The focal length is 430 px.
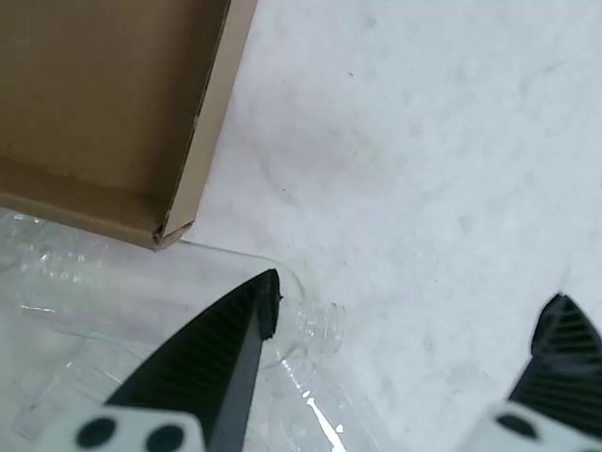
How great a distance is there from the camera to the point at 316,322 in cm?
18.7

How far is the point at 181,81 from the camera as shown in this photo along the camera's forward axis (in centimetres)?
16.2

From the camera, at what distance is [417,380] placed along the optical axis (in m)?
0.192

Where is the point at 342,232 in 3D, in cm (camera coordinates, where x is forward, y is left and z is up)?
(18.4, -2.0, -0.5)

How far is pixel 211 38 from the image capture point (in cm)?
16.0

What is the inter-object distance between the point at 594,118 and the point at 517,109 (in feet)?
0.113

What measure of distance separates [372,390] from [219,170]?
0.387 ft

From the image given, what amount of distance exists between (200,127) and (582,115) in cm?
15.9

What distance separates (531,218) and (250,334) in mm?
140

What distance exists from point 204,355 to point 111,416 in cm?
2.4

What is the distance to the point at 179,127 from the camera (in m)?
0.164

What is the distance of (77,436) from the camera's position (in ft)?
0.231

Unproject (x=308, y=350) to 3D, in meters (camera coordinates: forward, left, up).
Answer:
(0.189, -0.006, -0.057)

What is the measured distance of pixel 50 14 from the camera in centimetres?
15.8

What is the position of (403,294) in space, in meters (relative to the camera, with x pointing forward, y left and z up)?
(0.188, -0.047, -0.032)

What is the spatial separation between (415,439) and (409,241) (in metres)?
0.091

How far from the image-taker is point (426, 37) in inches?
6.90

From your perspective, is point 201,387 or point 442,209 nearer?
point 201,387

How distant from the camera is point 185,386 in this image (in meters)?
0.087

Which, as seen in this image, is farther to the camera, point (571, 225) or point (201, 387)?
point (571, 225)

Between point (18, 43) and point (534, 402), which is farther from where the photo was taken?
point (18, 43)
